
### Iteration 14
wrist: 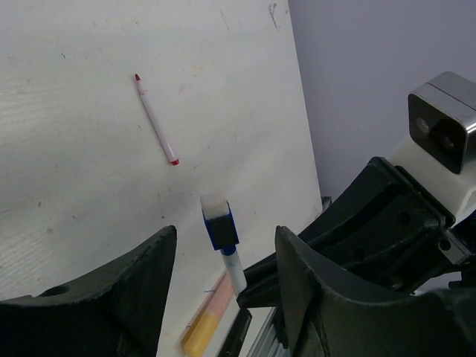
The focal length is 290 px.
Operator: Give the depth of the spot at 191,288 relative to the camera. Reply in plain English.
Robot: I'd estimate 30.4 cm.
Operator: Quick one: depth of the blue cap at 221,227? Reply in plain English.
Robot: 14.1 cm, roughly.
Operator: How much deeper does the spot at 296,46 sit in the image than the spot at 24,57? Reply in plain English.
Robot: Estimated 45.8 cm.
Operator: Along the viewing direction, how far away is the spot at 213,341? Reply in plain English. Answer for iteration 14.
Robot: Close to 33.2 cm.
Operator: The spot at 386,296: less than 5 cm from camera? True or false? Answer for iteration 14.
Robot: false

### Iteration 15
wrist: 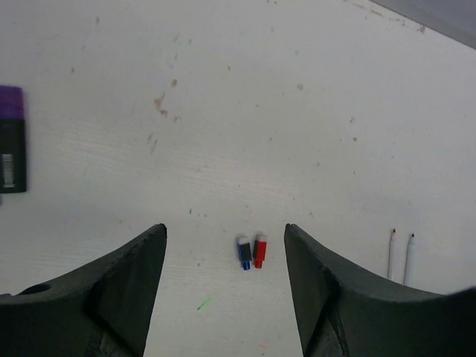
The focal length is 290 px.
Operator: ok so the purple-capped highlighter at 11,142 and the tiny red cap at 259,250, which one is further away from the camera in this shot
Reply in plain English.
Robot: It would be the tiny red cap.
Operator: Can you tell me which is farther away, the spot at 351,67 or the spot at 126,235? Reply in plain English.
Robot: The spot at 351,67.
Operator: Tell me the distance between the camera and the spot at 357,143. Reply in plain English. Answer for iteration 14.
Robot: It's 66.7 cm away.
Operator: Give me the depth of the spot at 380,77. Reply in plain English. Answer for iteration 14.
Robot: 59.2 cm from the camera.
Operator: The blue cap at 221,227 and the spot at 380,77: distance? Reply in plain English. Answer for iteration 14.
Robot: ~58.8 cm
